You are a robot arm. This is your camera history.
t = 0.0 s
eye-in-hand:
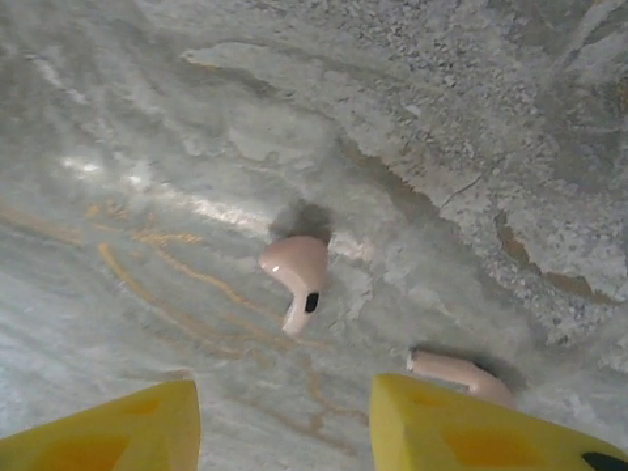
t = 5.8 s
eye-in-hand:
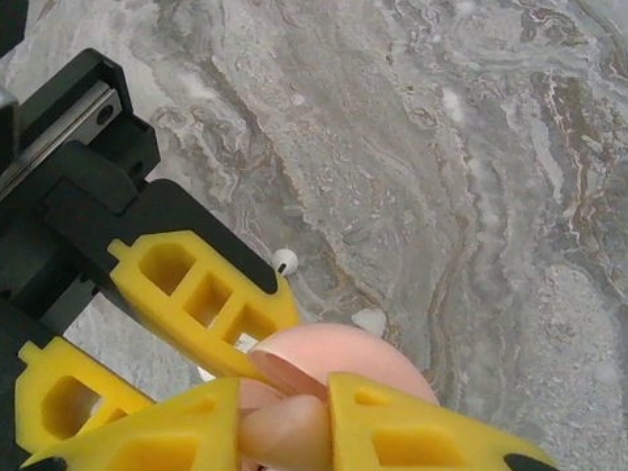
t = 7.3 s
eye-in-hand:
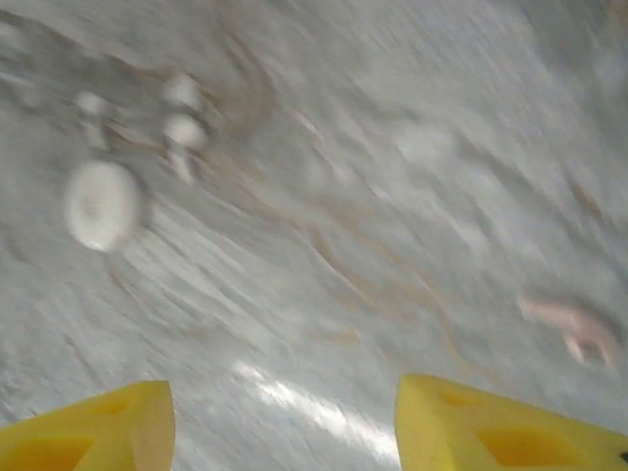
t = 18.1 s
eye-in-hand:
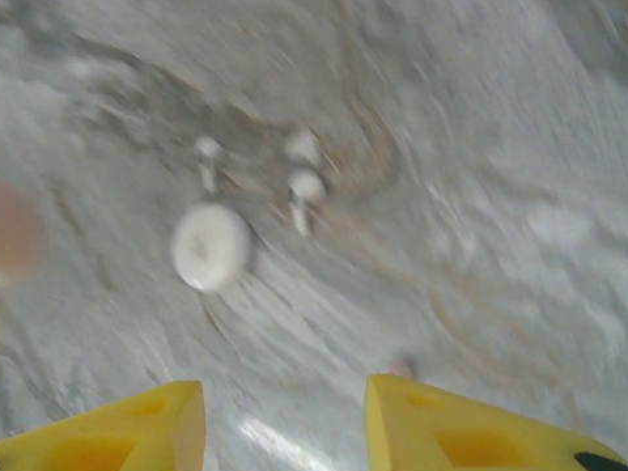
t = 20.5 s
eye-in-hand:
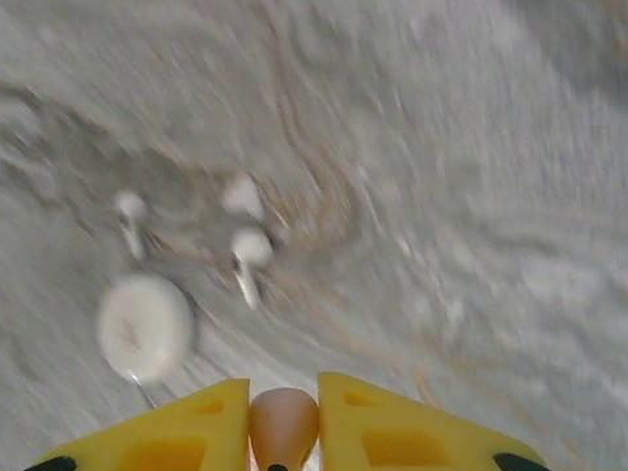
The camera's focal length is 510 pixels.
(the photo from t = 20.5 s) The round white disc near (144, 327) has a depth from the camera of 23 cm.
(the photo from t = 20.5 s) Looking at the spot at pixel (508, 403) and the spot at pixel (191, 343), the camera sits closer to the spot at pixel (508, 403).
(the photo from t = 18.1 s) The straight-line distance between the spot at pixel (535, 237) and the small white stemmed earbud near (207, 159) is 19 cm.
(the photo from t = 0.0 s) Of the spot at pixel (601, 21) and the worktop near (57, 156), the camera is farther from the worktop near (57, 156).
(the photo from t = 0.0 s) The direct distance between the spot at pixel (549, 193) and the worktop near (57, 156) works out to 12 cm.
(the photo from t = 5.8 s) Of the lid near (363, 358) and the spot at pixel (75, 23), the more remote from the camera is the spot at pixel (75, 23).
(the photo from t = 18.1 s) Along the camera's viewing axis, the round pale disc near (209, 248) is 28 cm out.
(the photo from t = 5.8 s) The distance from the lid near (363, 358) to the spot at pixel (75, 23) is 45 cm.
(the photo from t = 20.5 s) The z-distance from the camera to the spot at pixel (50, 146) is 29 cm.
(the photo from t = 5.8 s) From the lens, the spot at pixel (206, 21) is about 43 cm away.
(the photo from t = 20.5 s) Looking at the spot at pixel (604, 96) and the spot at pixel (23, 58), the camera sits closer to the spot at pixel (604, 96).
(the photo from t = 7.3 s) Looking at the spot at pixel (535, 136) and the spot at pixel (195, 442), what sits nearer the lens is the spot at pixel (535, 136).
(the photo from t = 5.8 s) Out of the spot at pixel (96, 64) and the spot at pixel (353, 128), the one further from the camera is the spot at pixel (353, 128).
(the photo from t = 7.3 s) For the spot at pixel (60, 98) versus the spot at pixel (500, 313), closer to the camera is the spot at pixel (500, 313).
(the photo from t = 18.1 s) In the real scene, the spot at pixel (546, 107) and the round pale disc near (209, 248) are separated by 18 cm, point to point.
